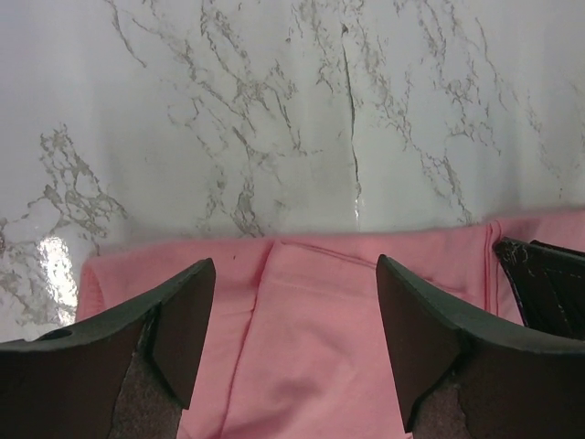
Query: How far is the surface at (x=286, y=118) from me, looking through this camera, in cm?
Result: Depth: 20 cm.
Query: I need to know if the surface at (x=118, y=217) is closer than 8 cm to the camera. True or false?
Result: False.
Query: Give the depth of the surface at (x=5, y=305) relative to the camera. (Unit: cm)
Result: 16 cm, roughly.
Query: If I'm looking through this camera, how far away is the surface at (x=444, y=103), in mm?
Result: The depth is 242 mm.
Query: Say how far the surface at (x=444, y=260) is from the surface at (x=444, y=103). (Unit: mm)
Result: About 109 mm.
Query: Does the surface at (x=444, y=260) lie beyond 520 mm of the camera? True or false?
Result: False.
